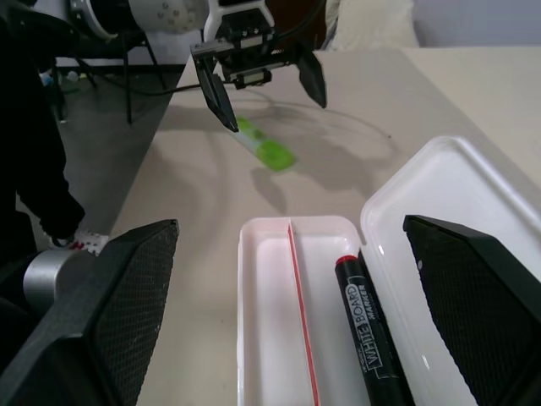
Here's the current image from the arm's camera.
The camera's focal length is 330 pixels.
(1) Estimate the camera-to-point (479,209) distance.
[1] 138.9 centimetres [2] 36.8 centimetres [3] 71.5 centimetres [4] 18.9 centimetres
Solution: 4
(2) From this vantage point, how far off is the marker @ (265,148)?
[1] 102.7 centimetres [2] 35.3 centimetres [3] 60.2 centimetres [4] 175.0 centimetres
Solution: 2
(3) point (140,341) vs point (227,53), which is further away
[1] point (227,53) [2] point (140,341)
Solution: 1
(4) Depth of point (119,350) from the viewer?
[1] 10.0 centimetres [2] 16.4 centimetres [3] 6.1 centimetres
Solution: 3
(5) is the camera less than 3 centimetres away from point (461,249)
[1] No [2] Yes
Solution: 1
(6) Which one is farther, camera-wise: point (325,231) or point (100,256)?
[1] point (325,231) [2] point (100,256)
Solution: 1
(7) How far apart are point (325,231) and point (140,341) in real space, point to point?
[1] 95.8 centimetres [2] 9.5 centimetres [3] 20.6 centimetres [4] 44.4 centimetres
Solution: 3
